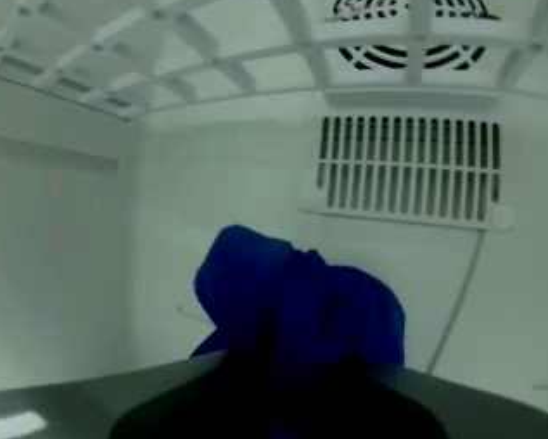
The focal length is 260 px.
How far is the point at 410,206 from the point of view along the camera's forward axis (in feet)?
0.373

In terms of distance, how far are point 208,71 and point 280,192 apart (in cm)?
9.5

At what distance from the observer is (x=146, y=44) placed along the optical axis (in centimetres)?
16.2

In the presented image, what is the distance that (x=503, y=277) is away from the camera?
0.309ft

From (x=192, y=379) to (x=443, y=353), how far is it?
112mm

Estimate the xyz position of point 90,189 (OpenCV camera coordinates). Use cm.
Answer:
(-11.7, -1.9, 14.9)

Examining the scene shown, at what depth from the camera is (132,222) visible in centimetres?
17.8

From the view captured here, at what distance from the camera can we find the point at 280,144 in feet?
0.462

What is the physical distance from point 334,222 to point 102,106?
0.526ft

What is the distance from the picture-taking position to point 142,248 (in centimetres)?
17.8

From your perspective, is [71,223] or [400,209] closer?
[400,209]

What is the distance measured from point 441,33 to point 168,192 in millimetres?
168

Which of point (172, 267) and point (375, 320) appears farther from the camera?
point (172, 267)

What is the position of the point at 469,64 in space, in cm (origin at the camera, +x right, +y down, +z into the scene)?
(8.7, -7.1, 9.0)

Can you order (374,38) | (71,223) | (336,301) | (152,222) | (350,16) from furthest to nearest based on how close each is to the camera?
(152,222)
(71,223)
(350,16)
(336,301)
(374,38)

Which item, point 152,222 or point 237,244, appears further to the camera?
point 152,222

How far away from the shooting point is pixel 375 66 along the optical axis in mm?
107

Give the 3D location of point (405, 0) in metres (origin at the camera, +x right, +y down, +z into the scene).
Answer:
(0.064, -0.109, 0.098)

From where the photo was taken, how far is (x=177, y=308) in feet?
0.542

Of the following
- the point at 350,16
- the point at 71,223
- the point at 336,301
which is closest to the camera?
the point at 336,301

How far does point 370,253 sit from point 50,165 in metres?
0.181

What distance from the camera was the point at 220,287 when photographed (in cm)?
9.6

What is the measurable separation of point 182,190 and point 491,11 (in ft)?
0.673
